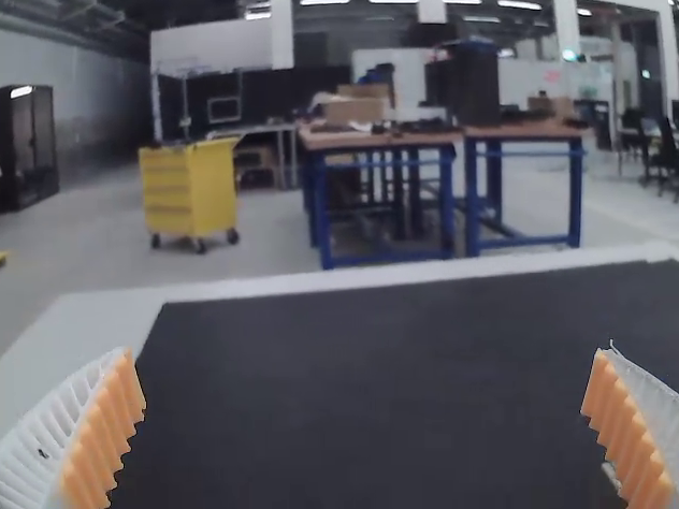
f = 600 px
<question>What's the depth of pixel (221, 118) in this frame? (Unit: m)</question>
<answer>7.736 metres from the camera.</answer>
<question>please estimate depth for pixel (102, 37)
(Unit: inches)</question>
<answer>It's 321.6 inches away.</answer>
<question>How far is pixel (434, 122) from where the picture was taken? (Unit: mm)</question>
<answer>3295 millimetres or so.</answer>
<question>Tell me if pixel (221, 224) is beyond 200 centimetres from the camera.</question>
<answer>Yes.</answer>
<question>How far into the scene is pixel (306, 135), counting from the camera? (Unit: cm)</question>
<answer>Depth: 324.8 centimetres.</answer>
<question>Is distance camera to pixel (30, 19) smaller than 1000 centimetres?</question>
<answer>Yes.</answer>
